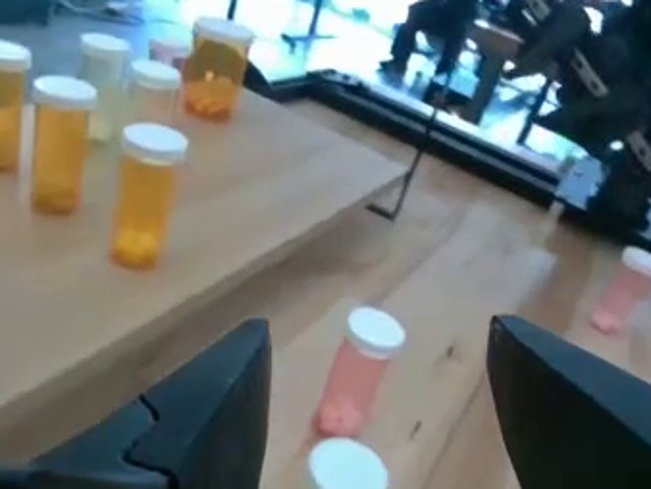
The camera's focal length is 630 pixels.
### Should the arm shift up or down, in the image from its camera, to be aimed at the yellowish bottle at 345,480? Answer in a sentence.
That's a move down.

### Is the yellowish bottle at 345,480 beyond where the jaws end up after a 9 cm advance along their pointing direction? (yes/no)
no

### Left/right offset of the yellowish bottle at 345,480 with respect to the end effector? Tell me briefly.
Something like 0.3 cm to the left.

